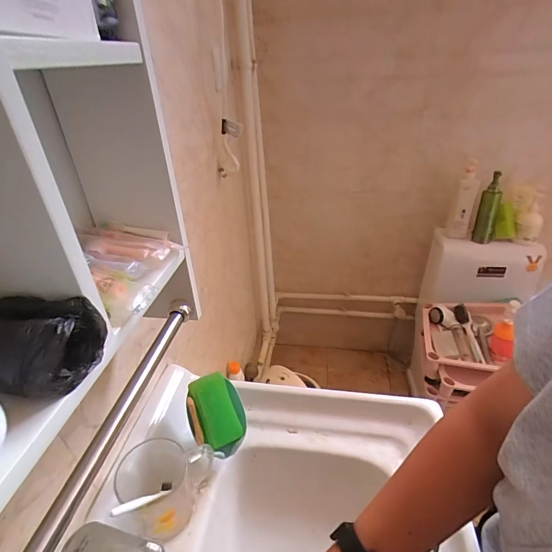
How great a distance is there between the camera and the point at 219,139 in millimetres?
804

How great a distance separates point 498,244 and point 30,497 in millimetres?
1371

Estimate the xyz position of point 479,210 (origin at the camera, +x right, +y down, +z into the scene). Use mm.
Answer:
(696, -225, 1191)

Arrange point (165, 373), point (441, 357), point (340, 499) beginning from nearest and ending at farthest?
point (340, 499), point (165, 373), point (441, 357)

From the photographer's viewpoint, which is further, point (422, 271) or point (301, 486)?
point (422, 271)

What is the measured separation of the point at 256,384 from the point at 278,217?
3.198 feet

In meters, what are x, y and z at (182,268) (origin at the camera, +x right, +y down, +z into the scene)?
(-0.113, -0.010, 0.419)

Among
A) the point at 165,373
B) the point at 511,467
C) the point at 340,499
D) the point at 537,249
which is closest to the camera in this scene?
the point at 511,467

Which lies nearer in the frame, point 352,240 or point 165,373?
point 165,373

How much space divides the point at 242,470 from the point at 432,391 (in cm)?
71.6

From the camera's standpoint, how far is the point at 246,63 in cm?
91.5

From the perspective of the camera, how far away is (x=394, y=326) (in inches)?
66.41

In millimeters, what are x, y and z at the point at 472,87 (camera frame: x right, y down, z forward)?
(614, -590, 1091)

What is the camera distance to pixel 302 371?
5.745 ft

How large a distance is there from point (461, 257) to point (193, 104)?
1.029 m

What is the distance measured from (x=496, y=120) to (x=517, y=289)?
590 mm

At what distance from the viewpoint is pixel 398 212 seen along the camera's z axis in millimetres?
1488

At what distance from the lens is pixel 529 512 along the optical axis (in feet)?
0.763

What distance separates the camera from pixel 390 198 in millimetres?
1455

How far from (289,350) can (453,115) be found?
4.186ft

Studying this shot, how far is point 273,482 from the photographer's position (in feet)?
1.807

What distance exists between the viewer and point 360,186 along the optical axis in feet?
4.673

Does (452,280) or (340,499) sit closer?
(340,499)
